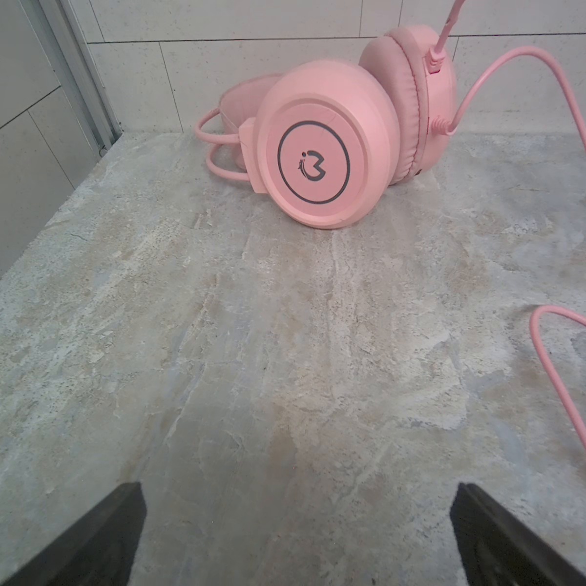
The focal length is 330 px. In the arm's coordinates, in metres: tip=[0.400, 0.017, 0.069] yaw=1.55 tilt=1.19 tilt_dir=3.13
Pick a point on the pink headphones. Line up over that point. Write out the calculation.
Pink headphones: pixel (326, 147)
Spot straight below the gripper: (299, 540)
Error right in the picture ~ 0.023 m
Error up in the picture ~ 0.188 m
Picture right, in the arm's axes = (cos(yaw), sin(yaw)) = (cos(1.55), sin(1.55)) = (0.021, 1.000)
Picture up, in the arm's axes = (-sin(yaw), cos(yaw)) = (-1.000, 0.021)
Move = error right * picture right + error up * picture up = 0.023 * (0.021, 1.000) + 0.188 * (-1.000, 0.021) = (-0.188, 0.027) m
Target = tip + move = (0.400, 0.017) + (-0.188, 0.027) = (0.212, 0.044) m
Length of the move = sqrt((-0.188)**2 + 0.027**2) = 0.190 m
Already lined up (within 0.02 m)? 0.190 >= 0.02, so no
